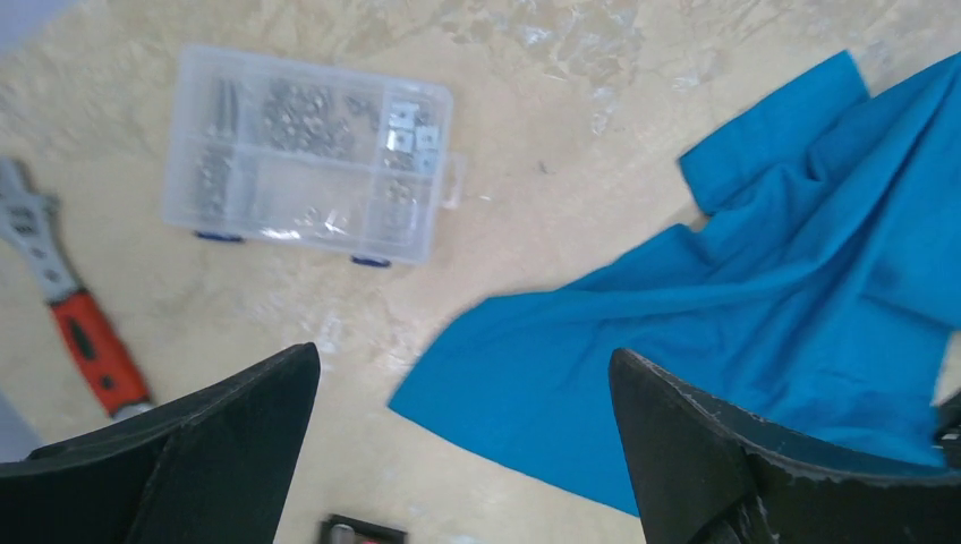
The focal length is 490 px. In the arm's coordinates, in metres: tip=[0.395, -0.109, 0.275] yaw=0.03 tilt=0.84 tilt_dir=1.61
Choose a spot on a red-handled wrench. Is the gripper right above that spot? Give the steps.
Red-handled wrench: at (81, 329)
Where the gripper would land: (478, 303)
Offset right in the picture ≈ -0.320 m
Offset up in the picture ≈ -0.024 m
Picture right, in the arm's axes = (cos(yaw), sin(yaw)) = (cos(0.03), sin(0.03)) = (1.000, 0.030)
Picture up, in the arm's axes = (-sin(yaw), cos(yaw)) = (-0.030, 1.000)
Move = offset right × picture right + offset up × picture up = -0.320 × (1.000, 0.030) + (-0.024) × (-0.030, 1.000) = (-0.319, -0.034) m
New position = tip + move = (0.395, -0.109) + (-0.319, -0.034) = (0.076, -0.143) m
Distance to move = √((-0.319)² + (-0.034)²) = 0.321 m
Lined up (within 0.02 m)? 0.321 ≥ 0.02, so no
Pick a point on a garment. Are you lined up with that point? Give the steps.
Garment: at (772, 305)
Where the gripper would land: (478, 303)
Offset right in the picture ≈ 0.249 m
Offset up in the picture ≈ 0.001 m
Picture right, in the arm's axes = (cos(yaw), sin(yaw)) = (cos(0.03), sin(0.03)) = (1.000, 0.030)
Picture up, in the arm's axes = (-sin(yaw), cos(yaw)) = (-0.030, 1.000)
Move = offset right × picture right + offset up × picture up = 0.249 × (1.000, 0.030) + 0.001 × (-0.030, 1.000) = (0.249, 0.008) m
New position = tip + move = (0.395, -0.109) + (0.249, 0.008) = (0.644, -0.101) m
Distance to move = √(0.249² + 0.008²) = 0.249 m
Lined up (within 0.02 m)? 0.249 ≥ 0.02, so no
